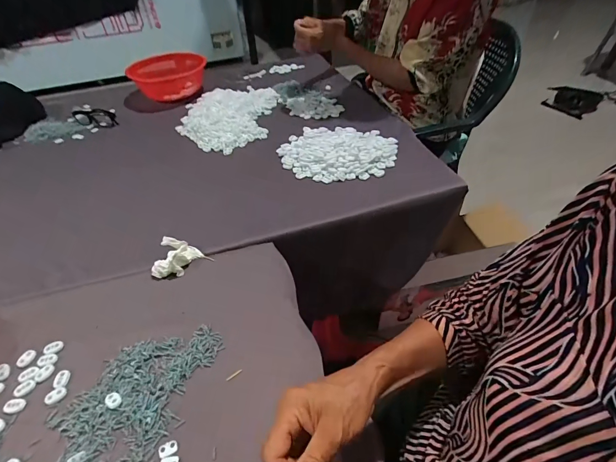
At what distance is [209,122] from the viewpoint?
2.870 feet

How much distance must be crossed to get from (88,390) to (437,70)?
2.955 feet

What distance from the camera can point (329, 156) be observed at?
2.457 ft

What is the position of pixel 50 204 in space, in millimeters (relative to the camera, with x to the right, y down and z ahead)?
(-495, -52, 658)

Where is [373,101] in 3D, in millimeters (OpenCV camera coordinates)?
(184, -365, 959)

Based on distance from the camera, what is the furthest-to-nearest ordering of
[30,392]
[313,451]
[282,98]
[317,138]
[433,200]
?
[282,98], [317,138], [433,200], [30,392], [313,451]

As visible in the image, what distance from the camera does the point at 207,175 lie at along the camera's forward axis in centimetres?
79.1

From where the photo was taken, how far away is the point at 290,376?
0.434 metres

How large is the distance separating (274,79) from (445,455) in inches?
47.28

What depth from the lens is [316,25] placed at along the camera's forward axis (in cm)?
79.9

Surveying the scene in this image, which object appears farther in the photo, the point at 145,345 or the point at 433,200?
the point at 433,200

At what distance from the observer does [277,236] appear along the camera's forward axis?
0.608 m

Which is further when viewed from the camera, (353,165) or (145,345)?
(353,165)

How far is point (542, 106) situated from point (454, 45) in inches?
60.11

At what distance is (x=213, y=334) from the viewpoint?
46.1 centimetres

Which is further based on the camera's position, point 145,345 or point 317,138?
point 317,138

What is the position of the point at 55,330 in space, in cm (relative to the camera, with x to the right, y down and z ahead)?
(-34.5, 13.6, 46.8)

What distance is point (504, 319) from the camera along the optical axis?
1.129ft

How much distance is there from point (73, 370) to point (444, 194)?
657 mm

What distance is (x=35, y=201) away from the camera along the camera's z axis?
0.651 m

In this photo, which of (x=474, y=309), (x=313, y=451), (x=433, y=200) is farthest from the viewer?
(x=433, y=200)

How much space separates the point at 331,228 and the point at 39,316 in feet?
1.533

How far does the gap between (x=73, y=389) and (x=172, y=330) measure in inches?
4.94
